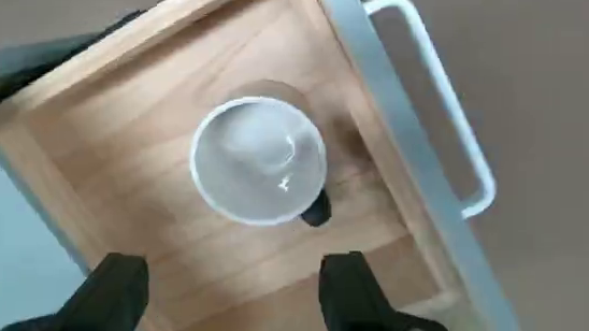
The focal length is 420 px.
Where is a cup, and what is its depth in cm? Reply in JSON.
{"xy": [257, 159], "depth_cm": 36.9}
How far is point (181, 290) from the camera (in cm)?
42.5
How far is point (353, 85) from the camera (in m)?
0.267
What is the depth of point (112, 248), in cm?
41.1
